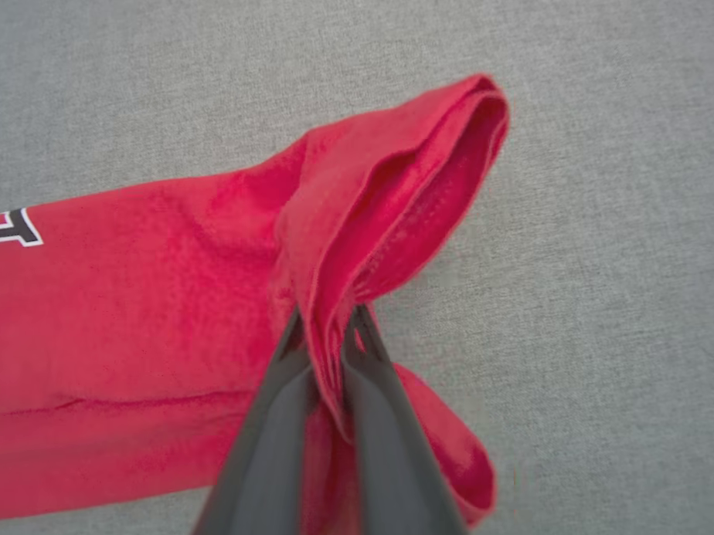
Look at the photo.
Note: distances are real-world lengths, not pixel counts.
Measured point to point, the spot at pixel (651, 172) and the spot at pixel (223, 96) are eight inches apart.
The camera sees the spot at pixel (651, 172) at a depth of seven inches.
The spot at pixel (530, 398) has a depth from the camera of six inches.
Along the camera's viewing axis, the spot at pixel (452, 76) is seven inches out.
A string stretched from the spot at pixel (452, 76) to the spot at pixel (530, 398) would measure six inches.
